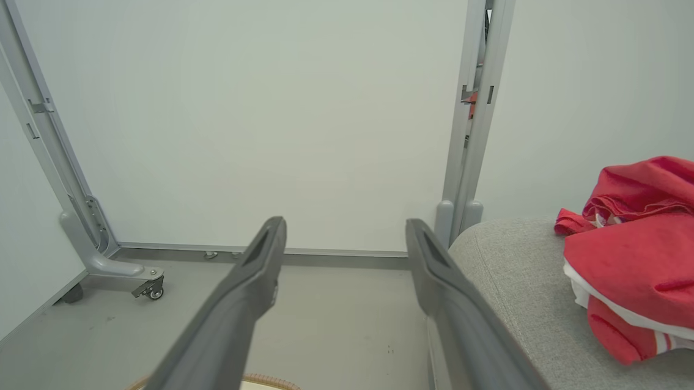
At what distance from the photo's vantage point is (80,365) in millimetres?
601

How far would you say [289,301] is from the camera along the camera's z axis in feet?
2.484

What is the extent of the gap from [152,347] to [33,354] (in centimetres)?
29.2

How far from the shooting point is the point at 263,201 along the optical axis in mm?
774

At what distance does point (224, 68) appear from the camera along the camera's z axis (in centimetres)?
63.6

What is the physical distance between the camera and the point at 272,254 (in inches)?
3.57

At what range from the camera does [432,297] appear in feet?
0.271

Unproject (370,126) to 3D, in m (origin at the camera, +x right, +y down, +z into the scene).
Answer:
(0.051, -0.151, 0.671)

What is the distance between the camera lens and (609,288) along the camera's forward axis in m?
0.222

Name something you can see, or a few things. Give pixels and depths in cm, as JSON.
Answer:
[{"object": "clothing", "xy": [647, 257], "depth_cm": 21.1}]

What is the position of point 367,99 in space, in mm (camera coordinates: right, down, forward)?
(44, -204, 646)

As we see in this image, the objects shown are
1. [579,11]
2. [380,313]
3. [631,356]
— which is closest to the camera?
[631,356]

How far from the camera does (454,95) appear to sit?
0.634 meters

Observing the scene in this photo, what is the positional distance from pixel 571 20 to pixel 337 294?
2.506 ft

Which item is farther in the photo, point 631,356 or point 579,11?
point 579,11

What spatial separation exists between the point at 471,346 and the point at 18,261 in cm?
90.5

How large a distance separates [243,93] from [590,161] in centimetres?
78.0
